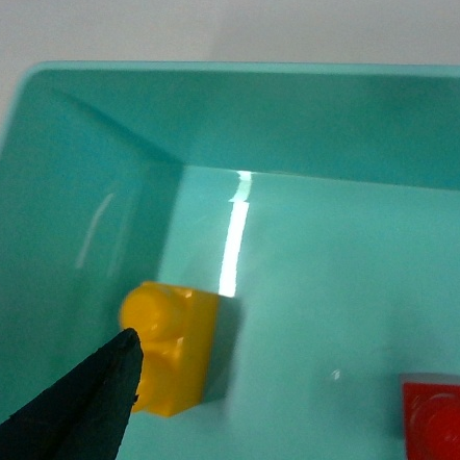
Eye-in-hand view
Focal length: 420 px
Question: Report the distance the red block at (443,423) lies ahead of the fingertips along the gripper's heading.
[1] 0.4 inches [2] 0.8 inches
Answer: [2]

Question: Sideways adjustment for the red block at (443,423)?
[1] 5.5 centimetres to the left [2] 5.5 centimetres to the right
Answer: [2]

